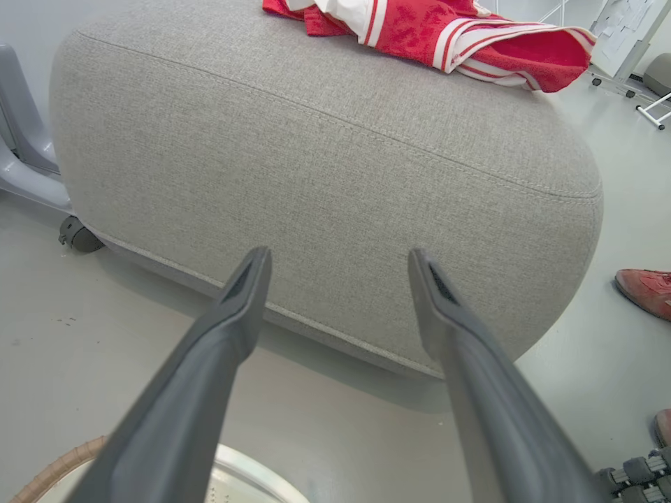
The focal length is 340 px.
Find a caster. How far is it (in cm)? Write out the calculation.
Location: (75, 236)
Opposite edges: (61, 223), (91, 252)
Size in pixels = √((91 - 61)² + (252 - 223)²) = 42 px
True size ≈ 5.5 cm
Depth = focal length × true size / size in pixels = 340 × 5.5 / 42 = 44.5 cm
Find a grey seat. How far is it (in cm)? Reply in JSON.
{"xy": [253, 135], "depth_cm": 26.7}
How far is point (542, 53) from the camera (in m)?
0.30
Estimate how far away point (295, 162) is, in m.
0.26
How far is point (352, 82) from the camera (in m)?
0.27
